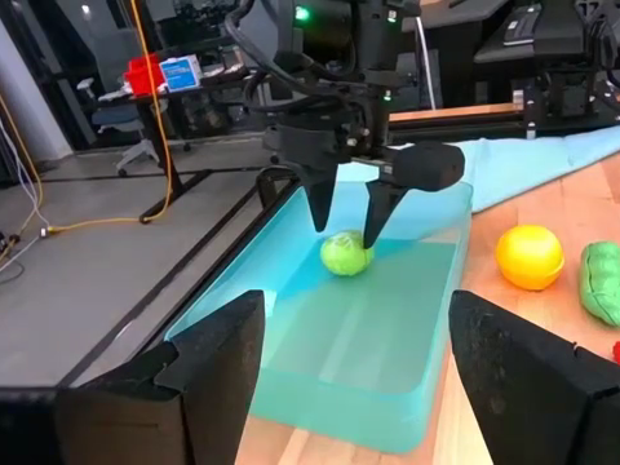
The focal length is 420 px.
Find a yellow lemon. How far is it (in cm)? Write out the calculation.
Location: (528, 249)
Opposite edges: (506, 232), (553, 279)
Size in pixels = sqrt((553 - 506)^2 + (279 - 232)^2) = 66 px
Real size ≈ 5.3 cm
Depth = focal length * real size / size in pixels = 420 * 5.3 / 66 = 33.7 cm
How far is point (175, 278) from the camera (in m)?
2.08
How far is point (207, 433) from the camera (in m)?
0.07
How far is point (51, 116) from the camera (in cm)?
422.5
